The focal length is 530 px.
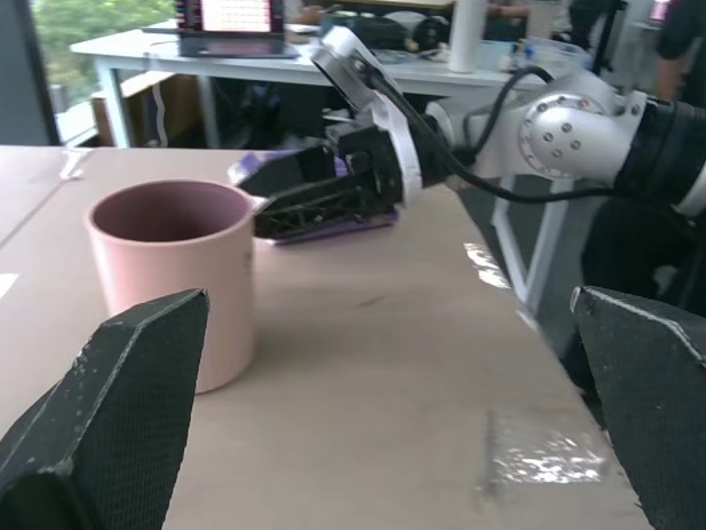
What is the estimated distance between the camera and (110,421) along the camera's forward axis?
0.203 ft

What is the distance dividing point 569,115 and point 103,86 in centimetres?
118.2

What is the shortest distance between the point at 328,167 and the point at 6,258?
253 mm

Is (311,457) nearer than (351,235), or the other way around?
(311,457)

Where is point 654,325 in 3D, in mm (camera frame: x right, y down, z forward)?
(45, 9, 78)

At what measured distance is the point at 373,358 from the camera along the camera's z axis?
0.315 metres

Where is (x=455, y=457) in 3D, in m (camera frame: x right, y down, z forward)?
(0.051, 0.095, 0.257)

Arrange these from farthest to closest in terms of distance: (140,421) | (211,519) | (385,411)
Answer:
1. (385,411)
2. (211,519)
3. (140,421)

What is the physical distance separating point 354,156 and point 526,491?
21.2 cm

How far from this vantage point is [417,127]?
323 millimetres

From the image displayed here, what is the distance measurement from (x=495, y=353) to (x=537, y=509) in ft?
0.353

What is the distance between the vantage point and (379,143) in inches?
13.04

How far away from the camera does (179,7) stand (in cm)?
133.5

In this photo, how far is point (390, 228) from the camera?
467mm

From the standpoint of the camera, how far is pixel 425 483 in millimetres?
242

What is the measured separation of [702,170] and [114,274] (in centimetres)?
33.3

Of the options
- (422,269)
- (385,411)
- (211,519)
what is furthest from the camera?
(422,269)

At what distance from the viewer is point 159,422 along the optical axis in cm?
7.5

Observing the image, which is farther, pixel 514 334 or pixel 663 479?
pixel 514 334

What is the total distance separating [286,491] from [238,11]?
1.406 metres

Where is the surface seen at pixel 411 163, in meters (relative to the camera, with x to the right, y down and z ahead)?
(0.037, -0.063, 0.329)

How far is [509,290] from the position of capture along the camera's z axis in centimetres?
38.3

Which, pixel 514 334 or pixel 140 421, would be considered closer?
pixel 140 421
